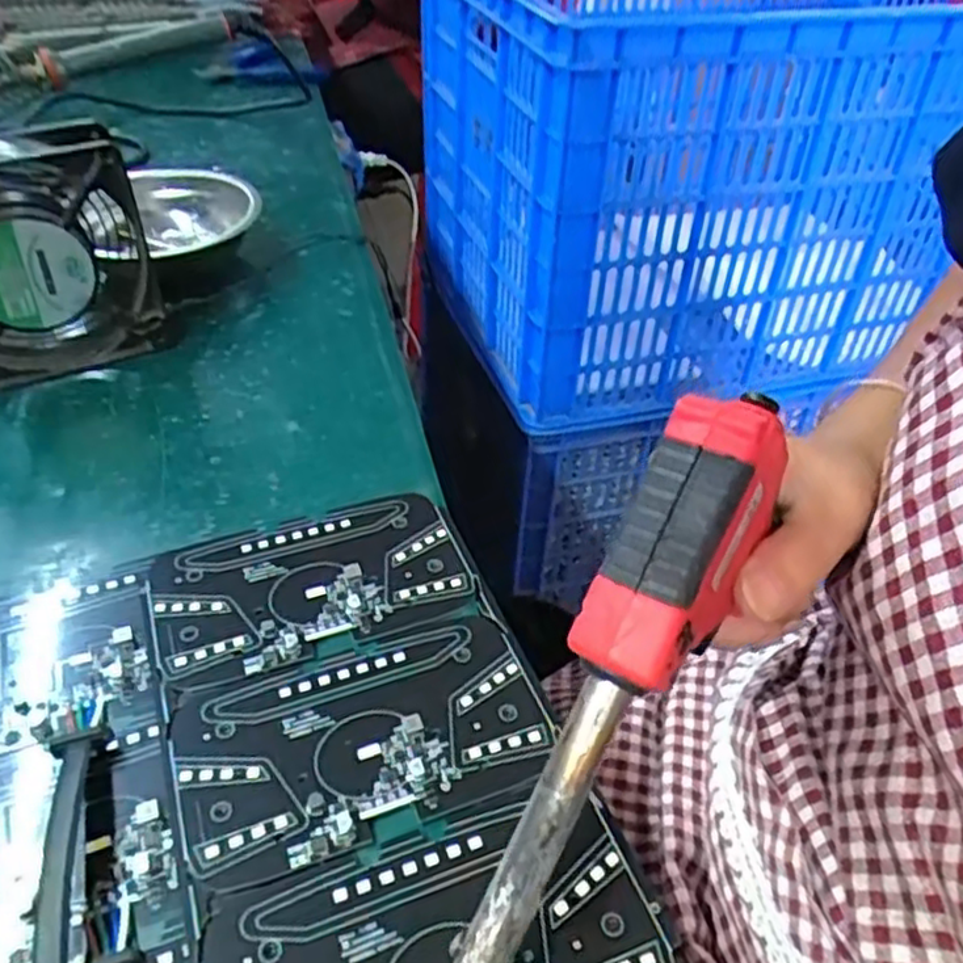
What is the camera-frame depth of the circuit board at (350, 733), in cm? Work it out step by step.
Edge pixels: (180, 812), (535, 692)
Physical size across the view ≈ 13.5 cm
Size in the image = sqrt((535 - 180)^2 + (812 - 692)^2) = 375 px
Focal length ≈ 840 px
Depth = focal length * physical size / size in the image = 840 * 13.5 / 375 = 30.2 cm
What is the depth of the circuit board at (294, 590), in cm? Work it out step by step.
Edge pixels: (158, 630), (463, 553)
Physical size across the view ≈ 13.4 cm
Size in the image = sqrt((463 - 158)^2 + (630 - 553)^2) = 315 px
Depth = focal length * physical size / size in the image = 840 * 13.4 / 315 = 35.7 cm
